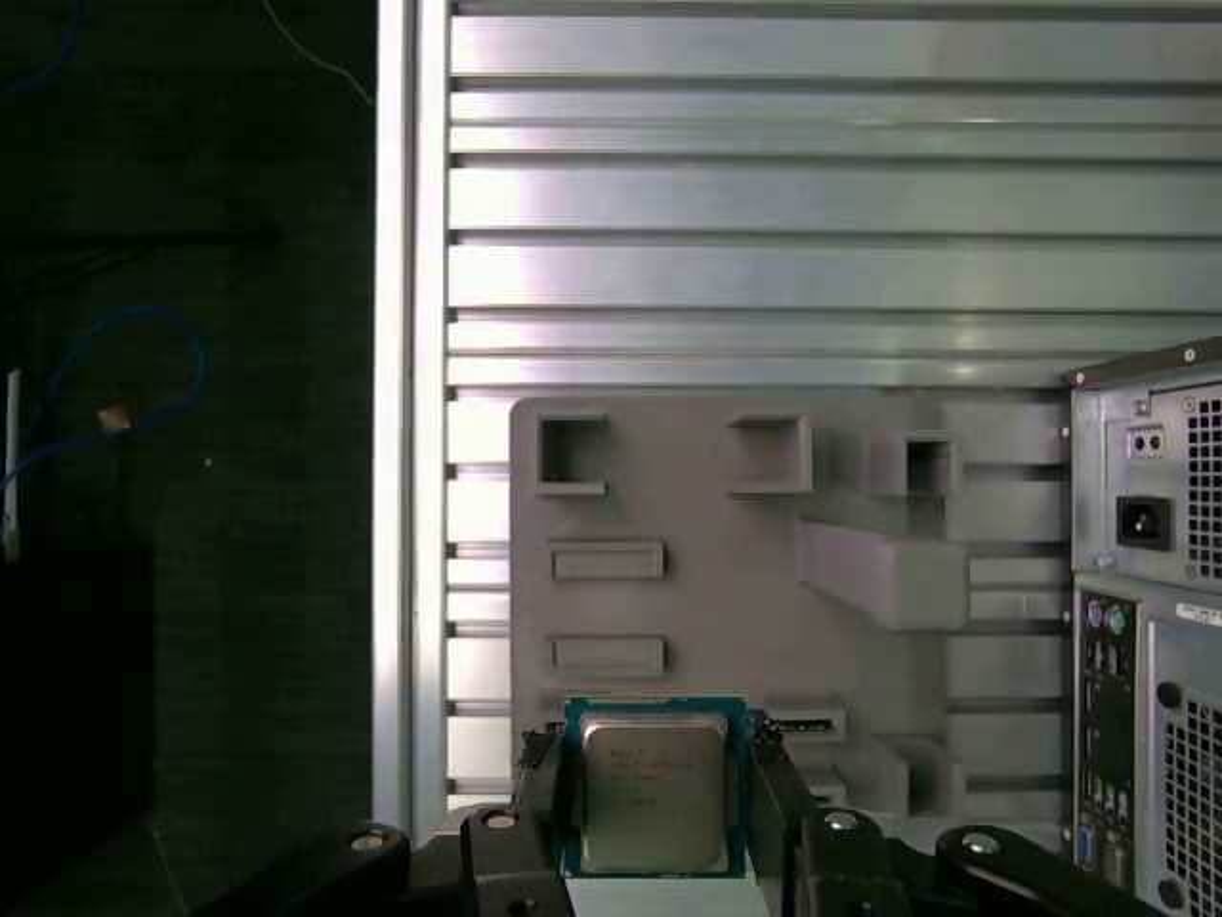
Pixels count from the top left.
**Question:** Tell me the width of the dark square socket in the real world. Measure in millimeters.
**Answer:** 25 mm

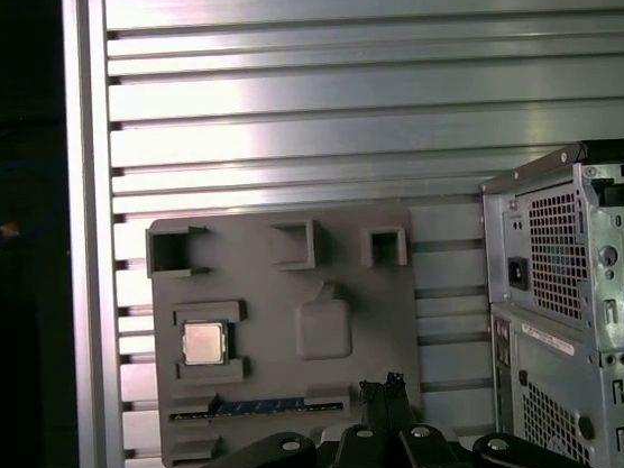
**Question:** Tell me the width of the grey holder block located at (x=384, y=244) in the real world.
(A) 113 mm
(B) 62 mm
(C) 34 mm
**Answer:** (C) 34 mm

